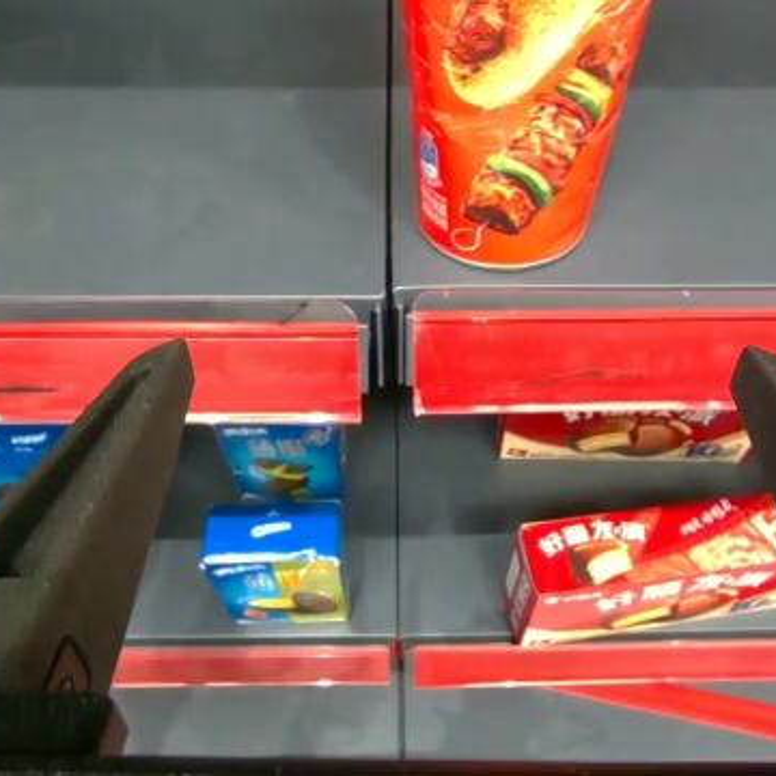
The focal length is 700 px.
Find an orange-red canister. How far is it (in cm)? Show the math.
Location: (518, 130)
Edge pixels: (414, 134), (613, 134)
Size in pixels = 613 - 414 = 199 px
Actual size ≈ 6.5 cm
Distance from the camera = focal length * actual size / size in pixels = 700 * 6.5 / 199 = 22.9 cm
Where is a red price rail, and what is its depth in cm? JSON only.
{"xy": [54, 371], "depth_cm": 25.5}
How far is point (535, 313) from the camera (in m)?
0.246
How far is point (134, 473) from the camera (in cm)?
9.7
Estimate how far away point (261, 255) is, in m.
0.275
